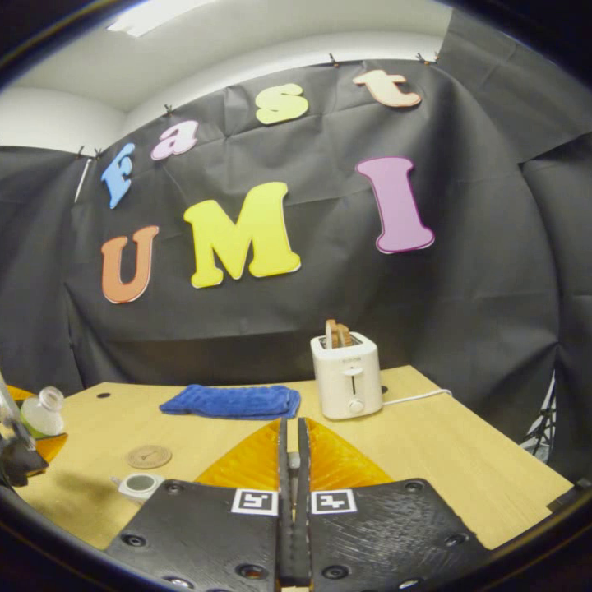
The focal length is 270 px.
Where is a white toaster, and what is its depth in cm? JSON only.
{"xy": [345, 364], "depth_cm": 44.9}
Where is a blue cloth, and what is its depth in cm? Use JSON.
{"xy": [210, 401], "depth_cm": 59.6}
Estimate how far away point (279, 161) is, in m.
0.737
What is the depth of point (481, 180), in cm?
50.9
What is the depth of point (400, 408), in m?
0.453
